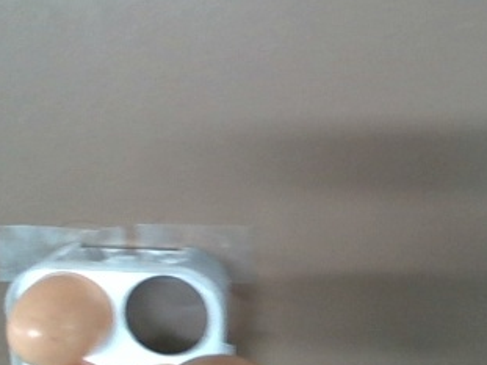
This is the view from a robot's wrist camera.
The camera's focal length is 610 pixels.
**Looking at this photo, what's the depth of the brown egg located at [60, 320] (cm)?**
23.8 cm

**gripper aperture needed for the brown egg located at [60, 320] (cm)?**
4.0 cm

